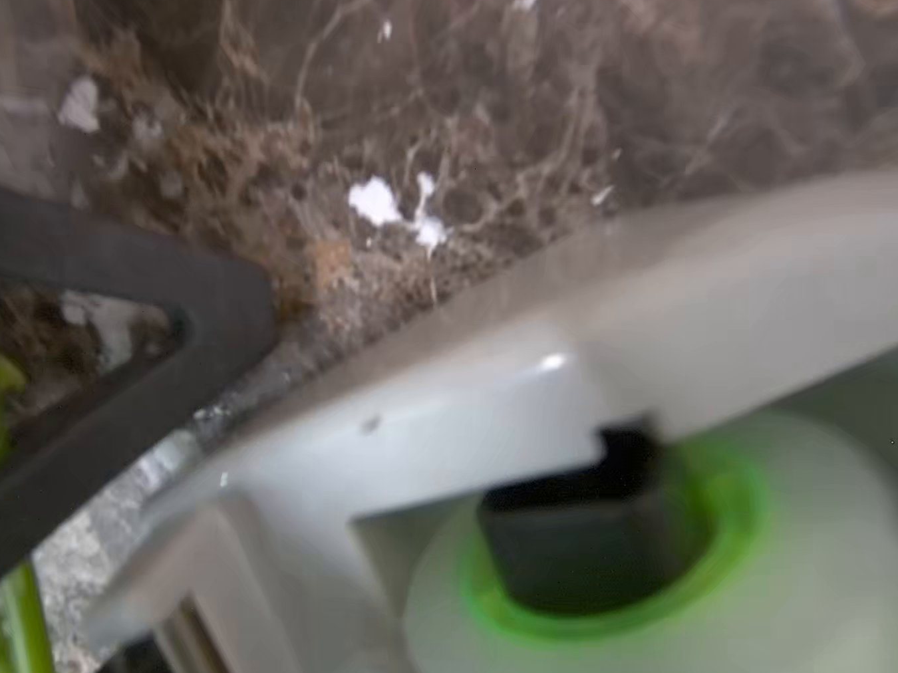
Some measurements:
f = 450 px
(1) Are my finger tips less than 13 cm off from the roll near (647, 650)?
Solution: yes
